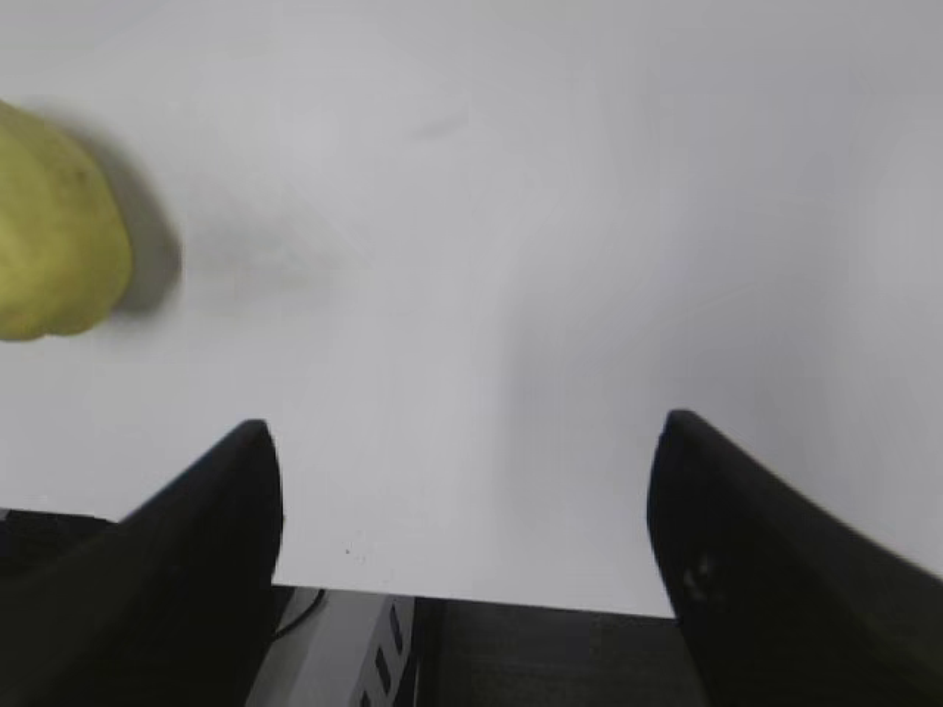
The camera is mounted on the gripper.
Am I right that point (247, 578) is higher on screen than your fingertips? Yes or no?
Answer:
no
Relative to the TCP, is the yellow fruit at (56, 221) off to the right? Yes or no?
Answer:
no
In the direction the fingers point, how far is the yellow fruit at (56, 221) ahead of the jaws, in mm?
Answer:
119 mm
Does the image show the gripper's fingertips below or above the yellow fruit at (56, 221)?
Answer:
below
